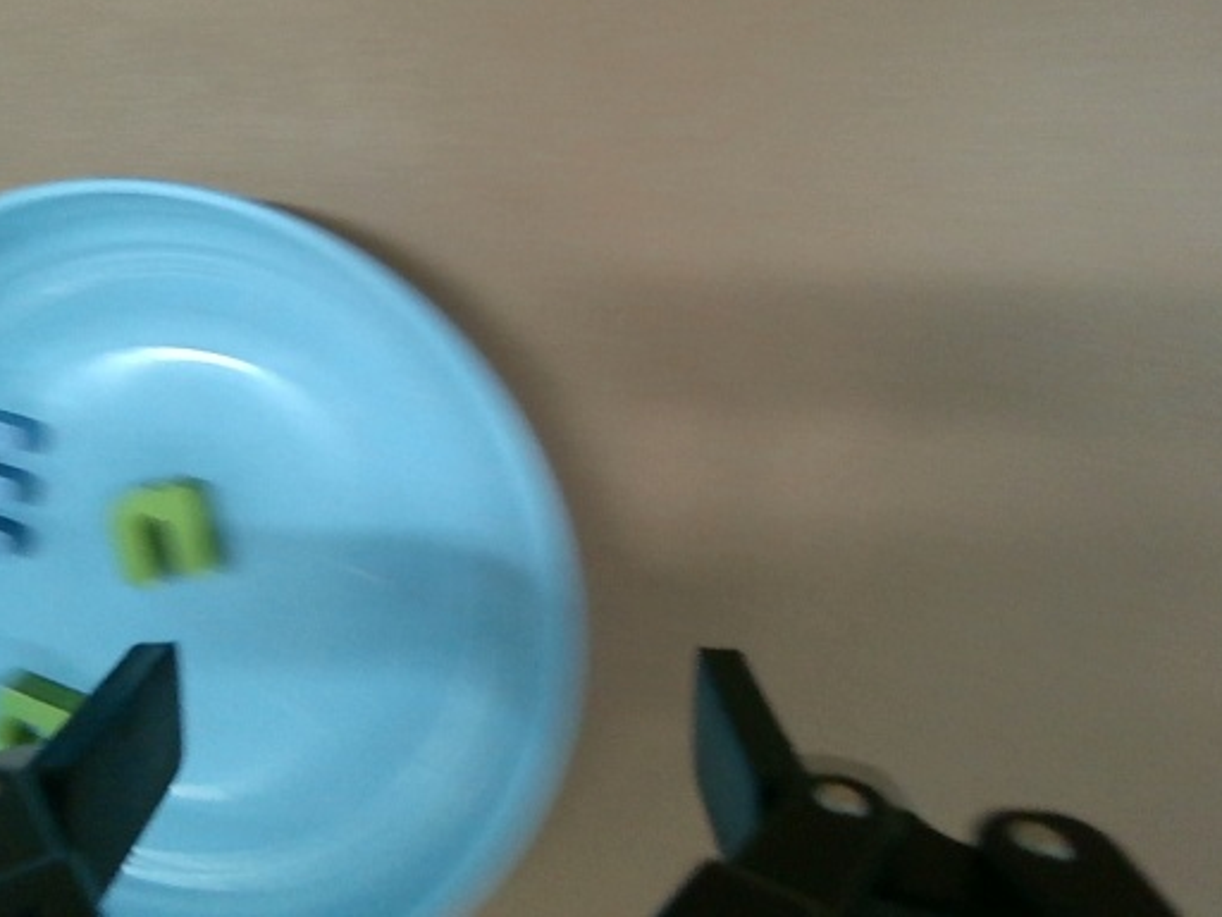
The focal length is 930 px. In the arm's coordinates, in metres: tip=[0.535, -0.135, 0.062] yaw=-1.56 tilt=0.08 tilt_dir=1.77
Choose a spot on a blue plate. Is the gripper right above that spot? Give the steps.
Blue plate: pixel (101, 416)
Where the gripper would land: (471, 590)
Error right in the image ≈ -0.092 m
Error up in the image ≈ 0.041 m
Image right, in the arm's axes = (cos(yaw), sin(yaw)) = (cos(-1.56), sin(-1.56)) = (0.011, -1.000)
Image up, in the arm's axes = (-sin(yaw), cos(yaw)) = (1.000, 0.011)
Move = error right × image right + error up × image up = -0.092 × (0.011, -1.000) + 0.041 × (1.000, 0.011) = (0.040, 0.092) m
New position = tip + move = (0.535, -0.135) + (0.040, 0.092) = (0.575, -0.043) m
Distance to move = √(0.040² + 0.092²) = 0.100 m
Lined up (within 0.02 m)? 0.100 ≥ 0.02, so no
